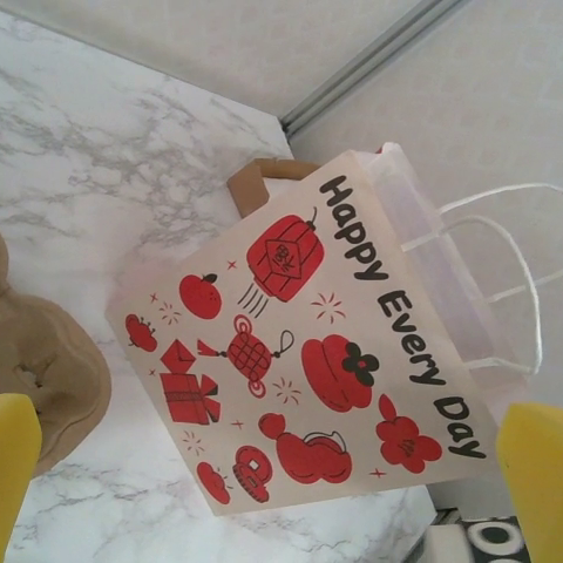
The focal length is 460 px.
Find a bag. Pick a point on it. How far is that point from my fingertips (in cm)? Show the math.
Where the fingertips would meet: pixel (269, 422), depth ≈ 9.5 cm
Bag: pixel (340, 392), depth ≈ 30.8 cm
Ahead = object depth - fingertip depth = 30.8 - 9.5 = 21.3 cm
Right of the fingertips ≈ 5.0 cm
Down from the fingertips ≈ 4.6 cm
Straight-line distance = √(ahead² + right² + down²) = √(21.3² + 5.0² + 4.6²) = 22.4 cm
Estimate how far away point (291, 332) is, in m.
0.316
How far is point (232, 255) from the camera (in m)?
0.325
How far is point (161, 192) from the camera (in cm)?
53.1
